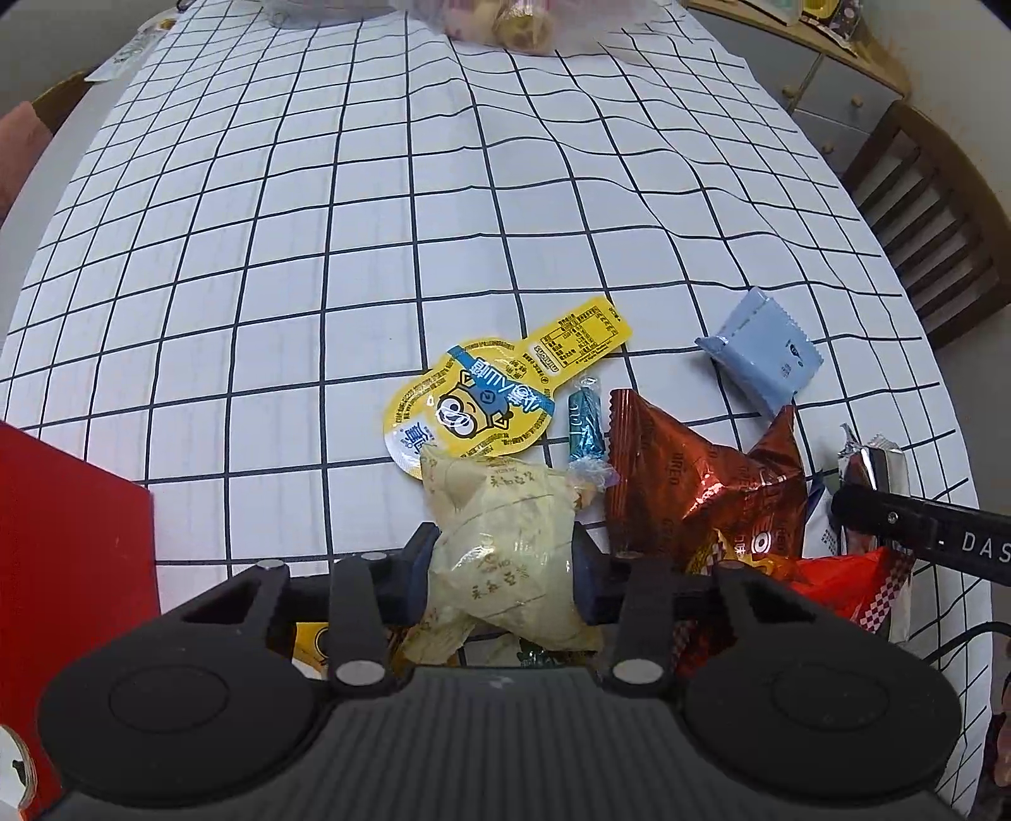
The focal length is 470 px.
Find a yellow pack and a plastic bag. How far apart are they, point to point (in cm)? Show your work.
Yellow pack: pixel (482, 400), depth ≈ 19.5 cm
Plastic bag: pixel (535, 26), depth ≈ 29.4 cm
Difference in the image plane ≈ 32.6 cm
Depth difference = 29.4 - 19.5 = 9.9 cm
Straight-line distance = √(difference in the image plane² + depth difference²) = √(32.6² + 9.9²) = 34.1 cm
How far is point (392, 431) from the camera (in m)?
0.187
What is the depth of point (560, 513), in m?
0.136
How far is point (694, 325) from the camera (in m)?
0.227
